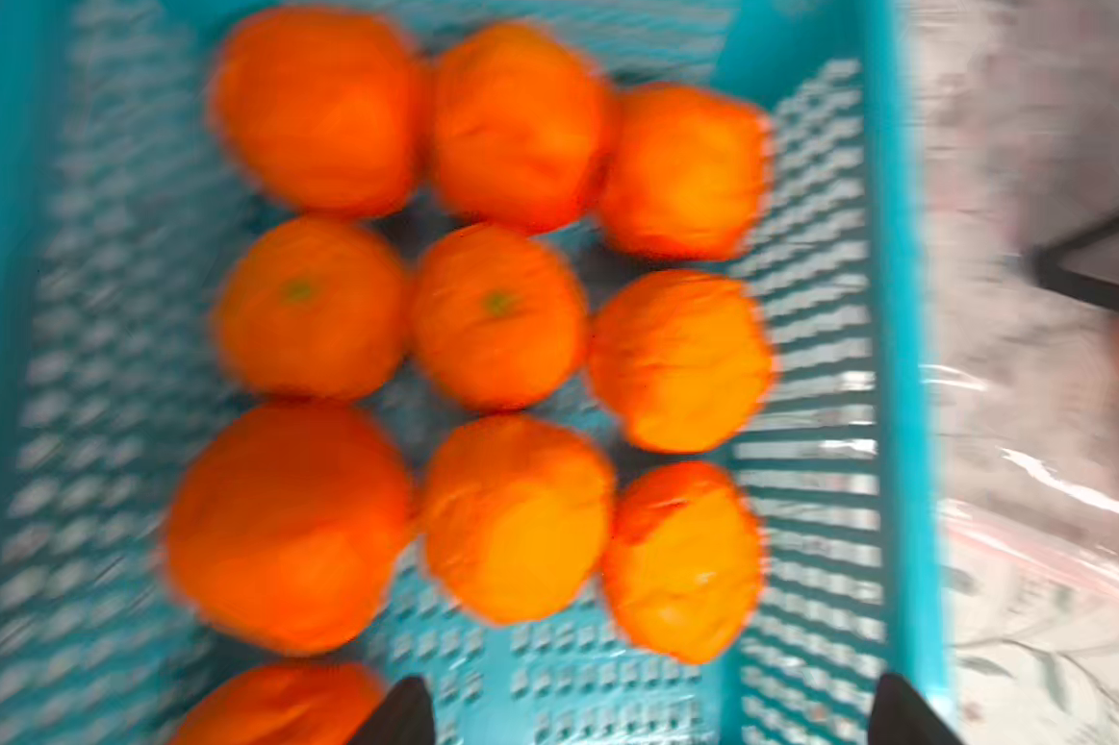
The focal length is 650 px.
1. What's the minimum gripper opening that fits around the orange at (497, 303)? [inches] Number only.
2.4
